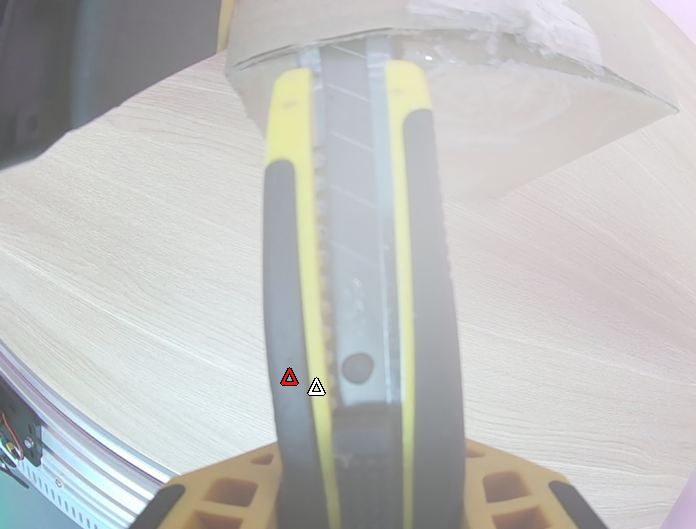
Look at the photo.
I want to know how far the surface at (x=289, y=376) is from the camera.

5.7 centimeters

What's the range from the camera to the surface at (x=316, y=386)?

5.7 centimeters

